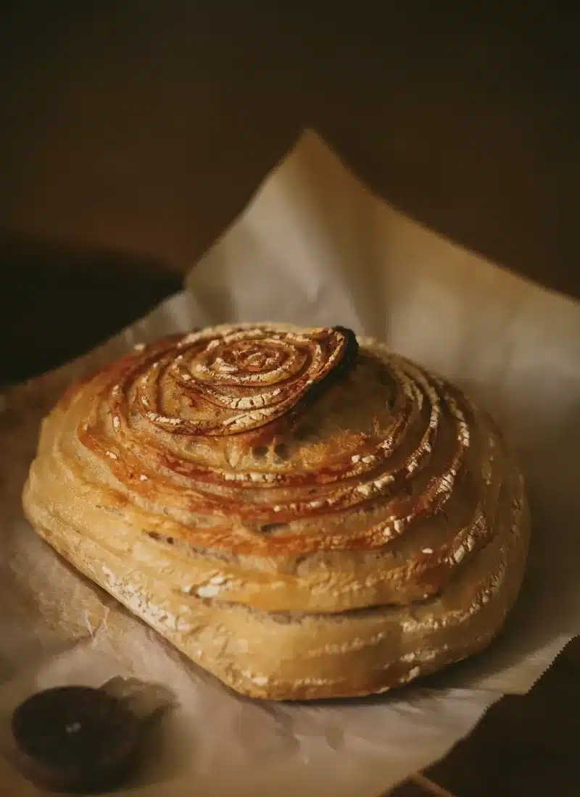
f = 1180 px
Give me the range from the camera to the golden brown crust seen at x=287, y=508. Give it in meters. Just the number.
0.457
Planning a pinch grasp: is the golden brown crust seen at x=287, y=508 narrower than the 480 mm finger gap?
yes
